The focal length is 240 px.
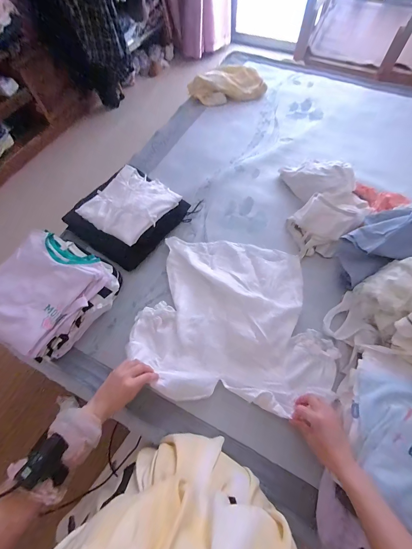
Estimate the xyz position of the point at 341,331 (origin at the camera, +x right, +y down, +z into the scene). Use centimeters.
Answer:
(36.6, 15.5, 65.4)

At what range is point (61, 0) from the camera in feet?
4.32

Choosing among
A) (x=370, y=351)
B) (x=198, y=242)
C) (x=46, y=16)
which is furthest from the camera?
(x=46, y=16)

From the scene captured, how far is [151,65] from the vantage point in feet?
6.78

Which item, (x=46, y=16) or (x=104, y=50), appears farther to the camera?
(x=104, y=50)

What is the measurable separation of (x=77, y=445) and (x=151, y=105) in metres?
2.23

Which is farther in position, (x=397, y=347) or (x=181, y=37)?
(x=181, y=37)

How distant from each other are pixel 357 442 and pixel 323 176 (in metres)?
0.73

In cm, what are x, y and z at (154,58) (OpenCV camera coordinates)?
(-43.5, -183.1, 204.2)

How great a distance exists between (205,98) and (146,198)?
29.52 inches

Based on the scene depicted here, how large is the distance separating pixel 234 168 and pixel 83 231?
1.989 feet

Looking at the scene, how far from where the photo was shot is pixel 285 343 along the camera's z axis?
63.0cm

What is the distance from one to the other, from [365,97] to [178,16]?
184.1 cm

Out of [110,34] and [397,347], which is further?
[110,34]

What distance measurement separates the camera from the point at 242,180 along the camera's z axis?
929 millimetres

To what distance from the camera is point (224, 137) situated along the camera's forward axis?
103.4 cm

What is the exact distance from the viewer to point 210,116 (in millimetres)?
1121

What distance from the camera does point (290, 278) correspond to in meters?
0.71

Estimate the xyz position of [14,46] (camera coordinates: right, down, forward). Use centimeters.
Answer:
(-104.6, -124.8, 132.1)

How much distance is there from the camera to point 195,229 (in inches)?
32.64

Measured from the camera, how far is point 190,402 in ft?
1.86

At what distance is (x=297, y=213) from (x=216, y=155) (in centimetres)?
42.8

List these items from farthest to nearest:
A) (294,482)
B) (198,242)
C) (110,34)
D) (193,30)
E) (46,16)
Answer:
(193,30) > (110,34) > (46,16) > (198,242) > (294,482)
